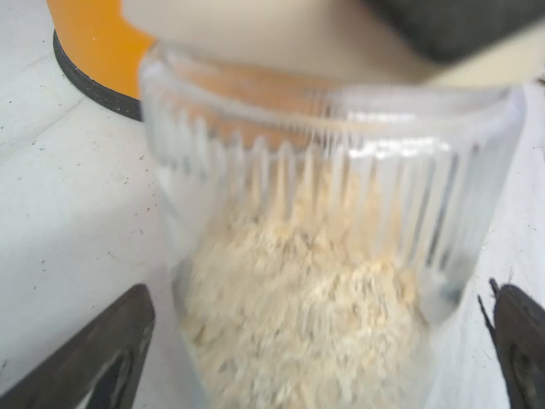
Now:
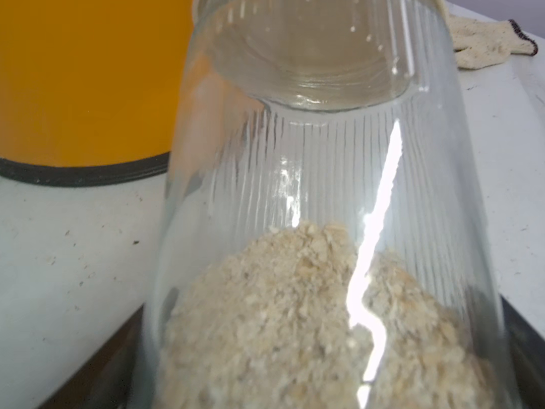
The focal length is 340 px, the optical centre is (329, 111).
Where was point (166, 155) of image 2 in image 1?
hidden
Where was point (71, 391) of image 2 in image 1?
on the gripper
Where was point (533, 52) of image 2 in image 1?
out of view
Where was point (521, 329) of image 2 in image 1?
on the gripper
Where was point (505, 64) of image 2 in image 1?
out of view
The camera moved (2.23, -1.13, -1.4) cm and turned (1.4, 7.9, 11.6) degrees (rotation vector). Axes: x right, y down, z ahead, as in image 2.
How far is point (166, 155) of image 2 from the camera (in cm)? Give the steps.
Same point in image 1: hidden, so can't triangulate
Estimated depth ≈ 22.4 cm
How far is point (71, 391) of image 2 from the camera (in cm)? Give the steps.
Same point in image 1: it moves with the camera, so can't triangulate
Estimated depth ≈ 6.2 cm
